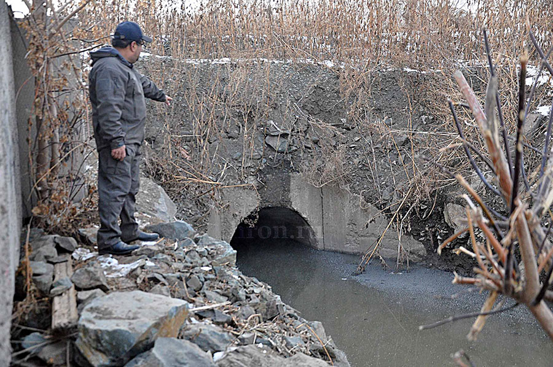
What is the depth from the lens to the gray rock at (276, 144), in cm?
765.2
